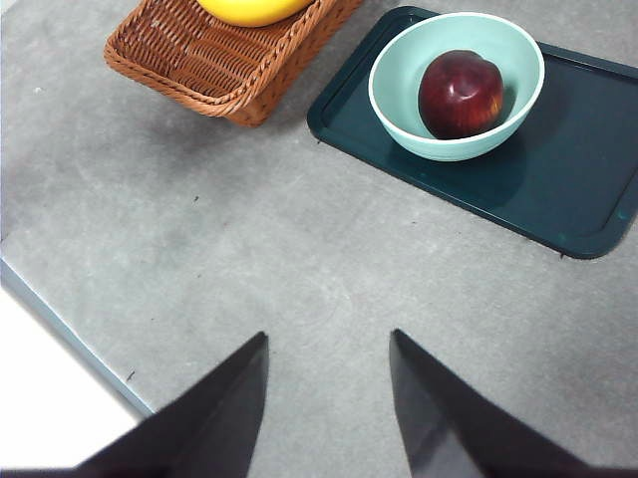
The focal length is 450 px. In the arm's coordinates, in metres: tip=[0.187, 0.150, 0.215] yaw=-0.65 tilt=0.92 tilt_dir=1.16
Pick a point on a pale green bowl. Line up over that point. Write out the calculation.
Pale green bowl: at (399, 100)
Where the gripper would land: (415, 428)
Error right in the picture ≈ 0.013 m (as if seen from straight overhead; perspective puts the point's pixel left of the landing spot)
Error up in the picture ≈ 0.240 m
Picture right, in the arm's axes = (cos(yaw), sin(yaw)) = (cos(-0.65), sin(-0.65)) = (0.796, -0.605)
Picture up, in the arm's axes = (-sin(yaw), cos(yaw)) = (0.605, 0.796)
Move = error right * picture right + error up * picture up = 0.013 * (0.796, -0.605) + 0.240 * (0.605, 0.796) = (0.156, 0.183) m
Target = tip + move = (0.187, 0.150) + (0.156, 0.183) = (0.343, 0.333) m
Distance to move = sqrt(0.156^2 + 0.183^2) = 0.240 m
Lined up already (within 0.02 m)? 0.240 >= 0.02, so no
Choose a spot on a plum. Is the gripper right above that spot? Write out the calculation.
Plum: at (461, 95)
Where the gripper would land: (415, 428)
Error right in the picture ≈ 0.058 m
Error up in the picture ≈ 0.206 m
Picture right, in the arm's axes = (cos(yaw), sin(yaw)) = (cos(-0.65), sin(-0.65)) = (0.796, -0.605)
Picture up, in the arm's axes = (-sin(yaw), cos(yaw)) = (0.605, 0.796)
Move = error right * picture right + error up * picture up = 0.058 * (0.796, -0.605) + 0.206 * (0.605, 0.796) = (0.171, 0.129) m
Target = tip + move = (0.187, 0.150) + (0.171, 0.129) = (0.358, 0.279) m
Distance to move = sqrt(0.171^2 + 0.129^2) = 0.214 m
Lined up (within 0.02 m)? 0.214 >= 0.02, so no
